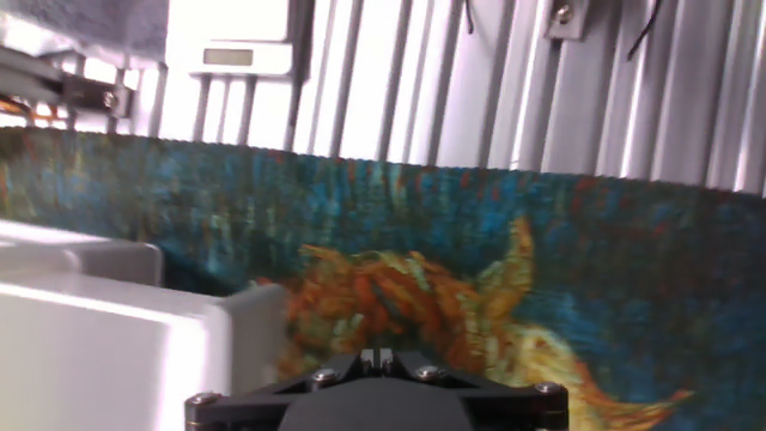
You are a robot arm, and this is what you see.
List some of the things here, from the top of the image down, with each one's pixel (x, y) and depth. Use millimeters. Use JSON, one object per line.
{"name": "white digital scale", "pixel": [251, 37], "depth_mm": 428}
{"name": "white plastic container", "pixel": [87, 344], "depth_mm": 303}

